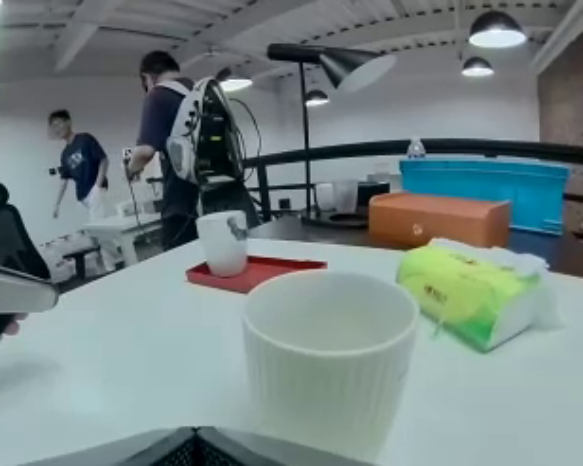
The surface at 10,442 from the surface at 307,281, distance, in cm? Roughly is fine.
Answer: Around 26 cm.
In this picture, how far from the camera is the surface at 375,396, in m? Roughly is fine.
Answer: The camera is 0.12 m from the surface at 375,396.
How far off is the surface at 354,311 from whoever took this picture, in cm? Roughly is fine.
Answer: I'd estimate 18 cm.
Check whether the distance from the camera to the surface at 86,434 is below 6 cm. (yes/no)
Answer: no
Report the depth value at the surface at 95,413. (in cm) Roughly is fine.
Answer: 16 cm from the camera.
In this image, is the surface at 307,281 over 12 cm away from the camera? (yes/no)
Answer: yes
